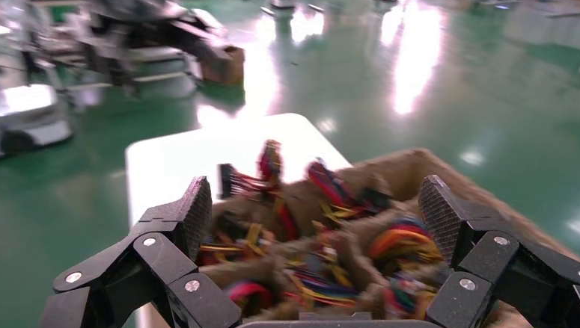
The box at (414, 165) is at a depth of 1.7 ft.
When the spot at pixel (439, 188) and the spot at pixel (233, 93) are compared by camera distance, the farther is the spot at pixel (233, 93).
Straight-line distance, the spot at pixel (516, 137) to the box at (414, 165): 7.3 ft.
